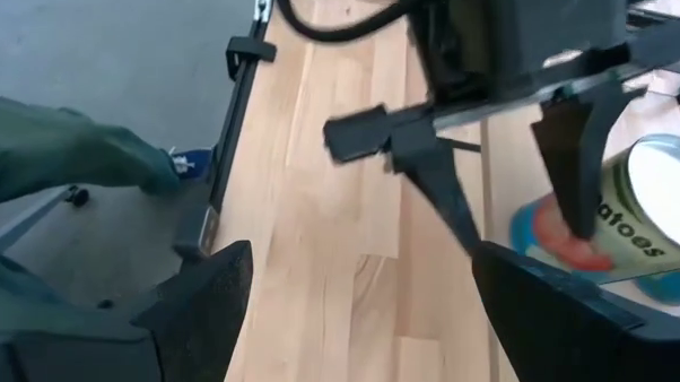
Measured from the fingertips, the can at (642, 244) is 0.157 m away.
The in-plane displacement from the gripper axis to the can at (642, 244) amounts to 0.140 m right and 0.031 m down.
